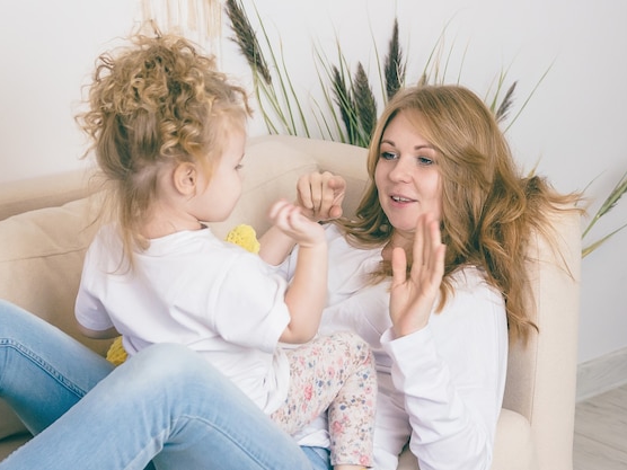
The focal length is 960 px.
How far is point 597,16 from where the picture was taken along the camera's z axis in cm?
303

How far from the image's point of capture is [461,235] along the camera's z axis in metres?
1.77

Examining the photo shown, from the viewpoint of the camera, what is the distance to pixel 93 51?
2.11 meters

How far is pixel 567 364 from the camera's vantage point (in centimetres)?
180

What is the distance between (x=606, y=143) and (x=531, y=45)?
463 millimetres

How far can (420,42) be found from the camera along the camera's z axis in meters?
2.69

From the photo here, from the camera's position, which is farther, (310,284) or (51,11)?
(51,11)

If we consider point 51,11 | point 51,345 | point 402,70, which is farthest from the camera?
point 402,70

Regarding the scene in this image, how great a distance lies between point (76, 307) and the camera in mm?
1586

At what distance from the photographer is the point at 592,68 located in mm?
3058

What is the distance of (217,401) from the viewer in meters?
1.33

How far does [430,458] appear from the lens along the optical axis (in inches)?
60.0

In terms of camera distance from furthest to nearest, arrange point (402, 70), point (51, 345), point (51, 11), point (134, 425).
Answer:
1. point (402, 70)
2. point (51, 11)
3. point (51, 345)
4. point (134, 425)

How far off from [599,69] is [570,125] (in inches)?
8.2

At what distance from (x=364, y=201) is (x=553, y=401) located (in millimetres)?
539

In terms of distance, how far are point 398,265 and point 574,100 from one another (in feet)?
5.81

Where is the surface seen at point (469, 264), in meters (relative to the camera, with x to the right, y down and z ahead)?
(0.28, 0.05, 1.74)

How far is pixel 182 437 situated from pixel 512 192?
79 cm

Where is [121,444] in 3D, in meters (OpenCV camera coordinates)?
(-0.26, 0.28, 1.28)

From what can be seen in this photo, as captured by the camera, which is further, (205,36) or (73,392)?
(205,36)

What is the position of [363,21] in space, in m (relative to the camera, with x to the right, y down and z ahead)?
(0.13, -0.57, 2.55)

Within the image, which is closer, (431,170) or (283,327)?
(283,327)

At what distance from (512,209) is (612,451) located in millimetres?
1369
